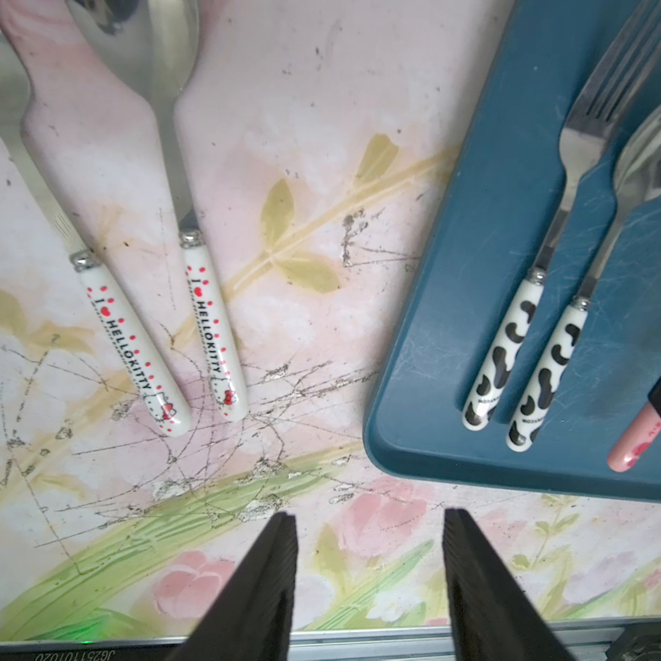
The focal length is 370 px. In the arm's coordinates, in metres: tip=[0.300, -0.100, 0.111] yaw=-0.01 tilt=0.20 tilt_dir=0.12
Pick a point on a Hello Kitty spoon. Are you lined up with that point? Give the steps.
Hello Kitty spoon: at (209, 326)
Where the gripper would land: (331, 343)
Error right in the image ≈ -0.051 m
Error up in the image ≈ 0.018 m
Image right, in the arm's axes = (cos(yaw), sin(yaw)) = (cos(-0.01), sin(-0.01)) = (1.000, -0.010)
Image up, in the arm's axes = (-sin(yaw), cos(yaw)) = (0.010, 1.000)
Move = error right · image right + error up · image up = -0.051 · (1.000, -0.010) + 0.018 · (0.010, 1.000) = (-0.051, 0.019) m
Target = tip + move = (0.300, -0.100) + (-0.051, 0.019) = (0.249, -0.081) m
Distance to move = √((-0.051)² + 0.019²) = 0.054 m
Lined up (within 0.02 m)? 0.054 ≥ 0.02, so no
